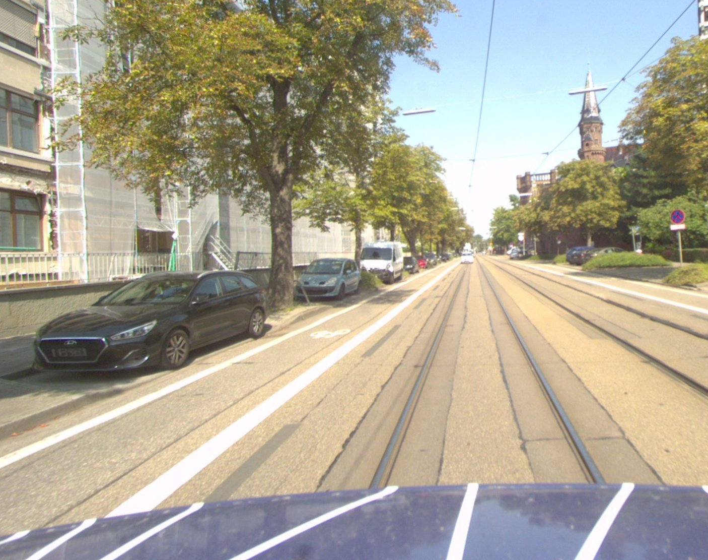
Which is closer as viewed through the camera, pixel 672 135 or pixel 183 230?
pixel 672 135

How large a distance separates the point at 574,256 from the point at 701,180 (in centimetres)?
1831

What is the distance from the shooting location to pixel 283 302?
13.9 m

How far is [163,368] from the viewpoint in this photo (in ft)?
26.4

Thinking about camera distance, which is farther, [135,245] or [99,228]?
[135,245]

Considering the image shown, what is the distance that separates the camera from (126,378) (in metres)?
7.54

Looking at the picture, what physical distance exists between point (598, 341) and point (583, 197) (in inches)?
1564

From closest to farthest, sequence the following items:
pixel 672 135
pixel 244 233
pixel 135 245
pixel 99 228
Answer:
1. pixel 672 135
2. pixel 99 228
3. pixel 135 245
4. pixel 244 233

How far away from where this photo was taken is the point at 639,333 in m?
7.61

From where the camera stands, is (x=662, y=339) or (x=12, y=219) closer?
(x=662, y=339)

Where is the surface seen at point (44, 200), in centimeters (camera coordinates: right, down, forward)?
(-1286, -359, 2423)

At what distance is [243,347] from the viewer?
10415mm

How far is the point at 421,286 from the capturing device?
75.3 feet

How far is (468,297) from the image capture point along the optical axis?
51.8 feet

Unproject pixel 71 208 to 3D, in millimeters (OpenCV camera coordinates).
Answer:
(-12535, -3430, 25602)

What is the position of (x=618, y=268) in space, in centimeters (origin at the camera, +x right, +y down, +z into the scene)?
(1749, -64, 2704)

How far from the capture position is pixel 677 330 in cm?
762

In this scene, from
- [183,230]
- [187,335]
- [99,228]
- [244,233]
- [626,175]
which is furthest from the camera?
[626,175]

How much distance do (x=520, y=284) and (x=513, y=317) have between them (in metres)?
9.91

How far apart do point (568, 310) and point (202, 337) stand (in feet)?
27.7

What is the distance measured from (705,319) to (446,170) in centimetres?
3644

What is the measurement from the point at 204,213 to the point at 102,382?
24.5m

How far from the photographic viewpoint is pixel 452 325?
405 inches
